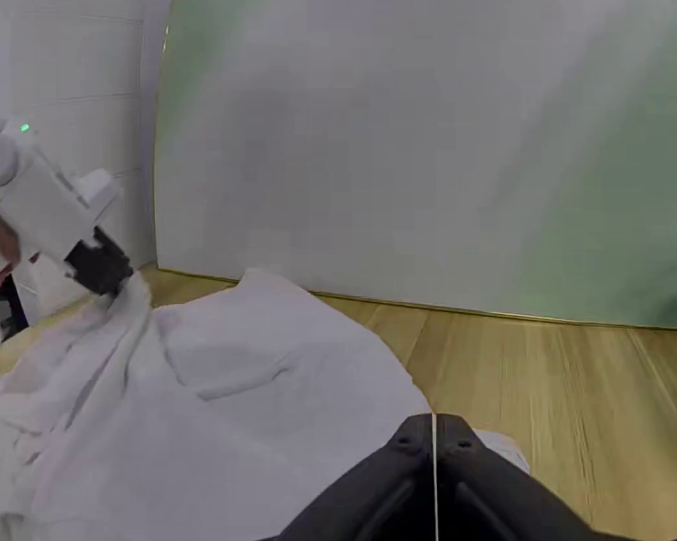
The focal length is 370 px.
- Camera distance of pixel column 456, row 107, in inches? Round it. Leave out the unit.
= 18
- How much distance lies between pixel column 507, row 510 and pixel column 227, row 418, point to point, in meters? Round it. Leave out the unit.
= 0.33
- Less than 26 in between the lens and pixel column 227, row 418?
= Yes.
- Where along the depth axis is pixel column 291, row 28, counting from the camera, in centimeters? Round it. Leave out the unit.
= 51
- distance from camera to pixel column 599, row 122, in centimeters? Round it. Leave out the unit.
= 38
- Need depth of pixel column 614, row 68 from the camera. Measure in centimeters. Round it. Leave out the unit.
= 35
